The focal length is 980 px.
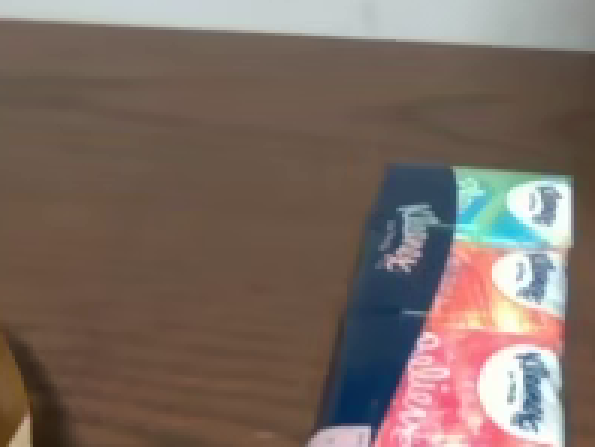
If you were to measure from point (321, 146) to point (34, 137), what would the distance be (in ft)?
0.491

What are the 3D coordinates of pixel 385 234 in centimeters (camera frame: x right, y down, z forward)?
(3.0, 0.3, 33.2)

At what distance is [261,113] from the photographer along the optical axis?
541 millimetres

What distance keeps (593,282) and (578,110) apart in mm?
163

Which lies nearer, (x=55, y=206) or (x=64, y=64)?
(x=55, y=206)

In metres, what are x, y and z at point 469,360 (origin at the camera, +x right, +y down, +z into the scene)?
(0.049, 0.038, 0.274)

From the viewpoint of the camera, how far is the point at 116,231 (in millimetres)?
449

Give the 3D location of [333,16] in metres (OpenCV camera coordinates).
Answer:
(0.024, -0.132, 0.622)

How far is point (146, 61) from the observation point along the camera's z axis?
0.602m

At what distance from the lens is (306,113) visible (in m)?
0.540

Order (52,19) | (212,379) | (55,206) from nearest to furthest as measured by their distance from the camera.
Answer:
(212,379), (55,206), (52,19)

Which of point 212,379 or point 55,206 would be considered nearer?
point 212,379

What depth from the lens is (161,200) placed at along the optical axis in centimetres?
46.8

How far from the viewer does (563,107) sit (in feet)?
1.775

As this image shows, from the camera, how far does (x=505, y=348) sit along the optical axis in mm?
277

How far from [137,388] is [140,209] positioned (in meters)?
0.122

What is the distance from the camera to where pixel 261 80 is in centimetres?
57.9

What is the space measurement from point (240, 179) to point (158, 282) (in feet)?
0.292

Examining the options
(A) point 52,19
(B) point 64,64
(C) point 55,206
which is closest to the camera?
(C) point 55,206

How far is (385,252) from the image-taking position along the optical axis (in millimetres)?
323

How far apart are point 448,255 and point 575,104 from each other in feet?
0.867

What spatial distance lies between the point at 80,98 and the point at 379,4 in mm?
191
